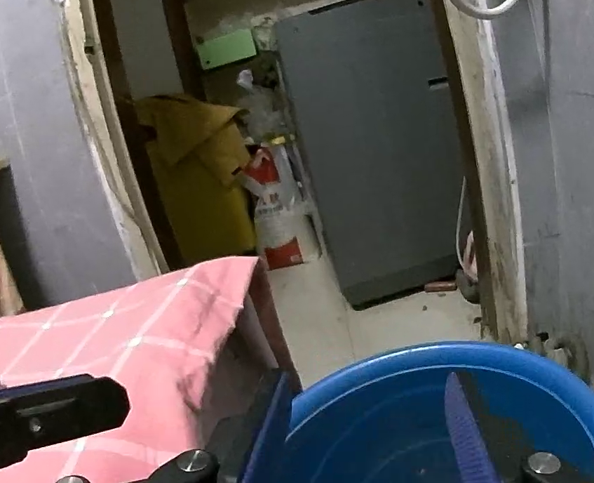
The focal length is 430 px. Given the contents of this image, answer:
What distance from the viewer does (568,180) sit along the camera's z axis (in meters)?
0.680

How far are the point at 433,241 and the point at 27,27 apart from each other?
1163 mm

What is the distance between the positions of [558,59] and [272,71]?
1.160 m

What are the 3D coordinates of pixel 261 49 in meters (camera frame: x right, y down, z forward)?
(-0.172, -0.824, 1.728)

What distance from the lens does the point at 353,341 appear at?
113.9cm

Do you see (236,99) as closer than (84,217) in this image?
No

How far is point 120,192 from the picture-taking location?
0.782 meters

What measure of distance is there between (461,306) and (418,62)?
0.676 m

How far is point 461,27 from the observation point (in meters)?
0.684

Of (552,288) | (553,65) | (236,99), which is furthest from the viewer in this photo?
(236,99)

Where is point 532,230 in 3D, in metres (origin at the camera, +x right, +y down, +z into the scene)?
(0.471, -0.027, 0.775)

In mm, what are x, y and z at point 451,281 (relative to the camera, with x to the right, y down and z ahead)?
(467, 118, 1242)

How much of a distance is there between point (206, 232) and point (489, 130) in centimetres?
126.4

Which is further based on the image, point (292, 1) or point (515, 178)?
point (292, 1)

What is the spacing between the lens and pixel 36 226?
2.577 ft

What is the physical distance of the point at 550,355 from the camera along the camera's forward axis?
2.454 ft

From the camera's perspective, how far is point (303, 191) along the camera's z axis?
1.714 meters

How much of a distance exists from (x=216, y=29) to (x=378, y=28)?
3.550ft

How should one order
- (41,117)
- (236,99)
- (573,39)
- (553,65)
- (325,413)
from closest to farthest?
1. (325,413)
2. (573,39)
3. (553,65)
4. (41,117)
5. (236,99)

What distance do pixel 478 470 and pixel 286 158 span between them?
1.669m

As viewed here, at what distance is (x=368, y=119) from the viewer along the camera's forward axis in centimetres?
107.5

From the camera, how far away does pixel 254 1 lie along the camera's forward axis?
5.833 feet

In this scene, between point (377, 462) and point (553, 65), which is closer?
point (377, 462)
